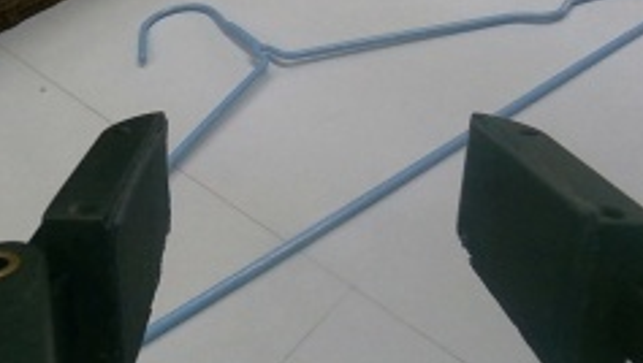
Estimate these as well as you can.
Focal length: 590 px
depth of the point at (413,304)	0.208 meters.
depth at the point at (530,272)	0.086 meters.
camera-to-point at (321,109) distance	0.282 meters.
